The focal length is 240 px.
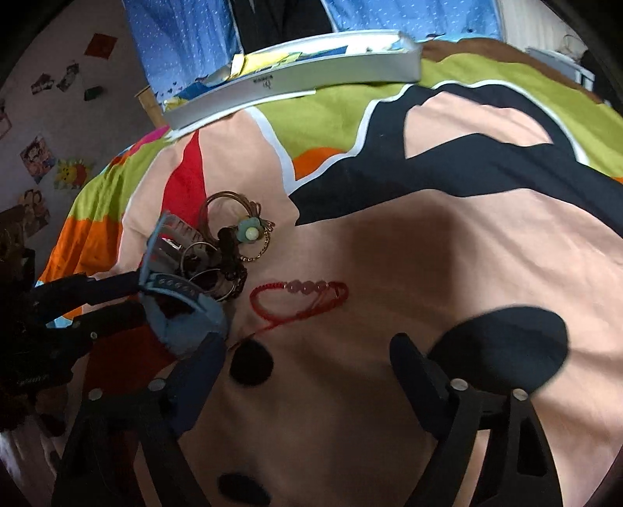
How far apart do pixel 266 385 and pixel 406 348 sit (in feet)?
0.233

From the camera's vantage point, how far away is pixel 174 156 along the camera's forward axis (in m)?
0.266

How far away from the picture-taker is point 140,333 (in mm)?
161

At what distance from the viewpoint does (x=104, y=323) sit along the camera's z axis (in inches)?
4.11

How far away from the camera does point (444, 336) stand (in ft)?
0.391

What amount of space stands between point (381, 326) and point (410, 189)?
0.296 feet

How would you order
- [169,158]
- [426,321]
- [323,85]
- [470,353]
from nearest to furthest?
[470,353], [426,321], [323,85], [169,158]

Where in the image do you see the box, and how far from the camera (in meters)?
[296, 82], 0.195 meters

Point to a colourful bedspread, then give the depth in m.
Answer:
(447, 253), 0.126 m

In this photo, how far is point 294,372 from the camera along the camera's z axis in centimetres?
11.5

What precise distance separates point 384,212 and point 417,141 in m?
0.069

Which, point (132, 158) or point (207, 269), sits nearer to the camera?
point (207, 269)

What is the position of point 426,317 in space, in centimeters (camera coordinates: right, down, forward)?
(7.0, 2.7, 12.8)

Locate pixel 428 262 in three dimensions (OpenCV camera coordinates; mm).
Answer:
(74, -5, 132)

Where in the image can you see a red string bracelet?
[300, 300]

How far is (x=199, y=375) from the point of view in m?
0.083

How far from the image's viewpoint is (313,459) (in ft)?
0.277

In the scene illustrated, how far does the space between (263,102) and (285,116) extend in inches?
2.00

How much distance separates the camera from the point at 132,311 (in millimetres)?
122

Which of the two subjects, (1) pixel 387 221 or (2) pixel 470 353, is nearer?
(2) pixel 470 353
